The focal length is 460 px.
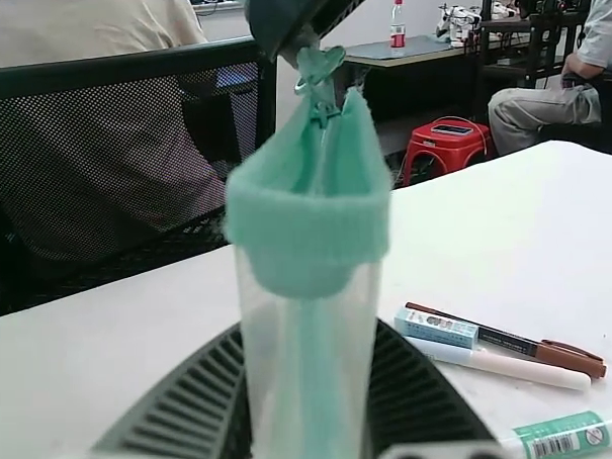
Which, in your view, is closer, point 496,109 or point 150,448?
point 150,448

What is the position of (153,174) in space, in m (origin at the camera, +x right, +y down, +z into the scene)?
(-0.241, -0.087, 0.724)

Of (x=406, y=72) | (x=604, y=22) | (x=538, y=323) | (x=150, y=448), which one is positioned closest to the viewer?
(x=150, y=448)

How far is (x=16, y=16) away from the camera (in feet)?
2.224

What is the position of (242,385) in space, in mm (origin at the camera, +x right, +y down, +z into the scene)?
(-17, 42, 123)

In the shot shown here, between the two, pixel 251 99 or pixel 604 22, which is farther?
pixel 604 22

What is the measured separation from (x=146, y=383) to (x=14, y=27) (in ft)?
2.058

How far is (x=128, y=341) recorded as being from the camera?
1.214 ft

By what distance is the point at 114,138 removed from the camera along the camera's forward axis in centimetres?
66.4

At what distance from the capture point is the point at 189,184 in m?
0.763

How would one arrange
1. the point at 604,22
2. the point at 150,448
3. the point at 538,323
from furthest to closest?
the point at 604,22 > the point at 538,323 > the point at 150,448

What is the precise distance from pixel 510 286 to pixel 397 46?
195.4 cm

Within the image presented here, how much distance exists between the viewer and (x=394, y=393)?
0.126 m

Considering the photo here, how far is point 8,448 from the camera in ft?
0.977

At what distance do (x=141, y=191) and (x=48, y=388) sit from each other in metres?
0.437

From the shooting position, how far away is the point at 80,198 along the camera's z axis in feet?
2.267

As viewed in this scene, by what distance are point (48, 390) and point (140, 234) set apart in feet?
1.483

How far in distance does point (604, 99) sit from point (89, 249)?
4.917 feet

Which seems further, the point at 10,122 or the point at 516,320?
the point at 10,122

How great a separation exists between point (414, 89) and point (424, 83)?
0.059 metres

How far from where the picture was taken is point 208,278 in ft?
1.400

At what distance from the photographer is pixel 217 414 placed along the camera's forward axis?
4.45 inches

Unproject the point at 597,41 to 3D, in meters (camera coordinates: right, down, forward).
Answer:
(0.875, -0.564, 1.364)
